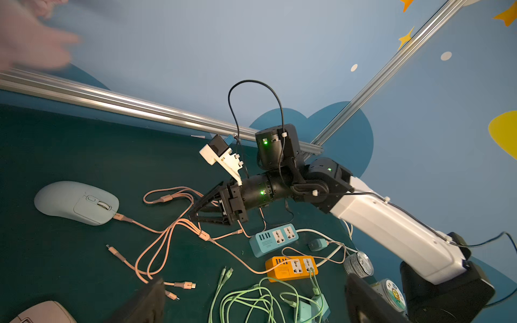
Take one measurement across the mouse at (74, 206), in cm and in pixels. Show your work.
Actual size ≈ 5.6 cm
Endpoints: (72, 219), (80, 183)
Size in pixels = √((80 - 72)² + (219 - 183)²) = 37 px
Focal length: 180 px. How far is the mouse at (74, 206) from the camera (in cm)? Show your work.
Depth = focal length · actual size / size in pixels = 180 · 5.6 / 37 = 27.2 cm
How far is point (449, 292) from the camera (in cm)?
23.8
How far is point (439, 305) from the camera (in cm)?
24.6
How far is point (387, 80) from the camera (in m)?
0.679
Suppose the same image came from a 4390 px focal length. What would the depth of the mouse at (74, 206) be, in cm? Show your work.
Depth = focal length · actual size / size in pixels = 4390 · 5.6 / 37 = 664.4 cm
